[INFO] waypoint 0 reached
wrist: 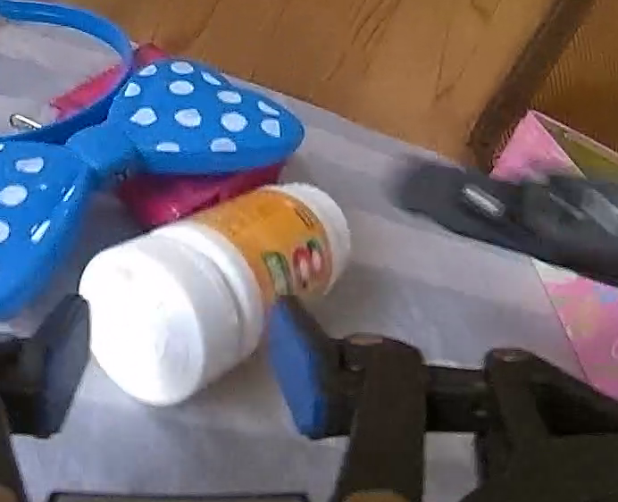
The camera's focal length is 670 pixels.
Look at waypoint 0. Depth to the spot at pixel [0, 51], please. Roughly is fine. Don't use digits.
thirty-four centimetres
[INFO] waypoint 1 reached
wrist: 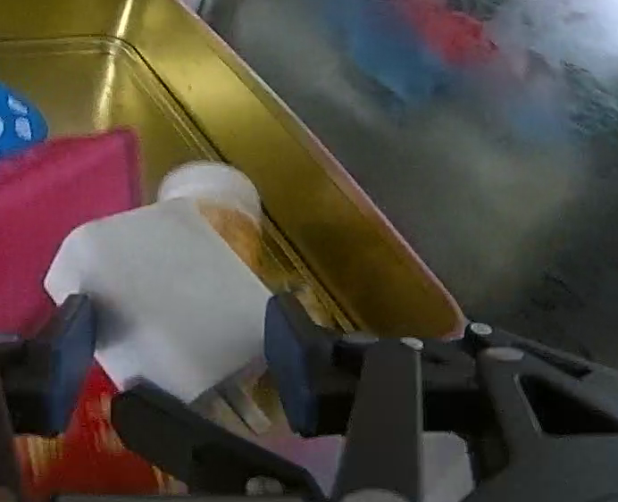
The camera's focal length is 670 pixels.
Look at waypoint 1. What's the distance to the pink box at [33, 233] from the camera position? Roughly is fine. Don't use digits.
twenty-two centimetres
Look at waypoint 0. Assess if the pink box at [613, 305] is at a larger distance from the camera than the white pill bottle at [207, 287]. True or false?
true
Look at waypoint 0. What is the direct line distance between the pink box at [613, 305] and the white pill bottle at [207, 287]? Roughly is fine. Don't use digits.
twenty-five centimetres
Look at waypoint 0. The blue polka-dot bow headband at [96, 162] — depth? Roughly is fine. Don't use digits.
twenty-two centimetres
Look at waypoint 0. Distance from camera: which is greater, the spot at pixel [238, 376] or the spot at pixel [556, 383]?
the spot at pixel [238, 376]
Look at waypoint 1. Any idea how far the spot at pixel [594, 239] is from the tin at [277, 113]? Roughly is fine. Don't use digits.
twenty-six centimetres
